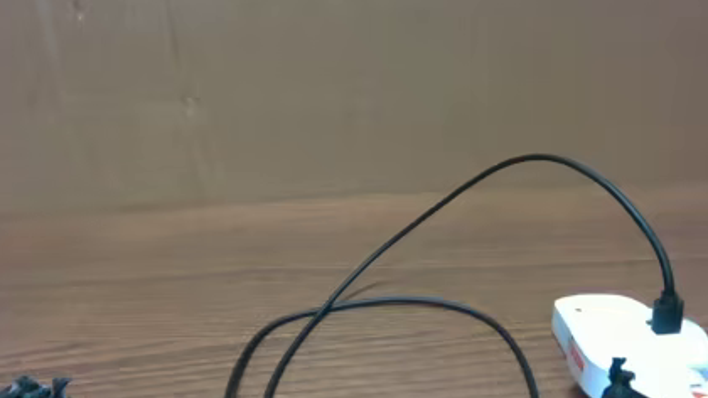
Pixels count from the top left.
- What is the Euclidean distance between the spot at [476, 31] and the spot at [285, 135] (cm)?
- About 23.2 centimetres.
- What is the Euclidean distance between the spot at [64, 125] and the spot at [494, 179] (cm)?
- About 49.8 centimetres.
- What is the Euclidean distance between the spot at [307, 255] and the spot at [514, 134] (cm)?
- About 27.2 centimetres.
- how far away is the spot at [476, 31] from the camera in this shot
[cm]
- I'd say 57.3 centimetres.
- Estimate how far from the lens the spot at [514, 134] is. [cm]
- 61.5 centimetres or so.
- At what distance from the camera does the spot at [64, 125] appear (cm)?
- It's roughly 61.6 centimetres from the lens.
